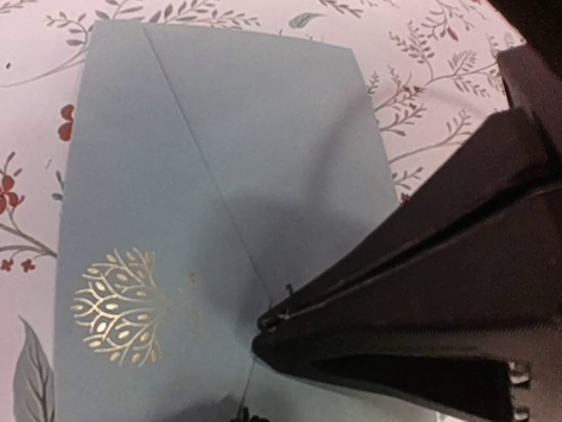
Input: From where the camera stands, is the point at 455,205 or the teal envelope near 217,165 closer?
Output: The point at 455,205
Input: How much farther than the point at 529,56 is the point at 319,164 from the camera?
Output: About 63 millimeters
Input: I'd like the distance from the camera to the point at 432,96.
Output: About 175 millimeters
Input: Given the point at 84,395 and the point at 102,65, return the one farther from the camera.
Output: The point at 102,65
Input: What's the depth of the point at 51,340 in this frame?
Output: About 90 millimeters
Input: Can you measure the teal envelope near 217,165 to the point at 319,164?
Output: About 35 millimeters
